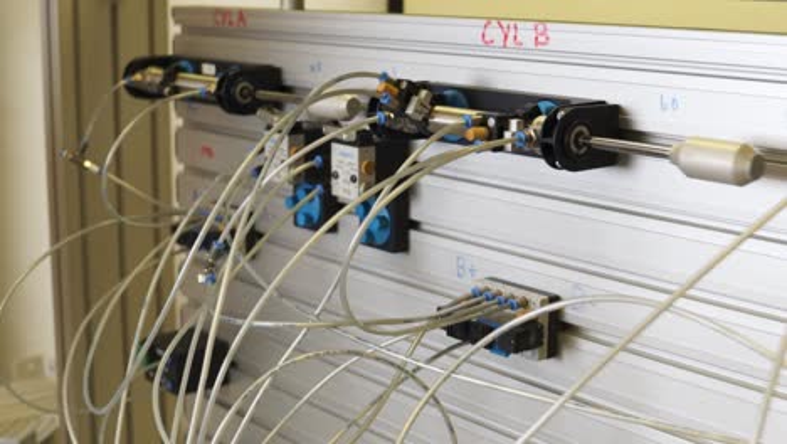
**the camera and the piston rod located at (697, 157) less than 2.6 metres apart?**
yep

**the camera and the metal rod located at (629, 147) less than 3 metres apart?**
yep

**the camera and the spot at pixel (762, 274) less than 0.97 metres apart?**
nope

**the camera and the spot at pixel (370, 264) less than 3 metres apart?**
yep

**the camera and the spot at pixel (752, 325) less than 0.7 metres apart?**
nope

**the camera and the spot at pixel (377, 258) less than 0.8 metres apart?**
nope

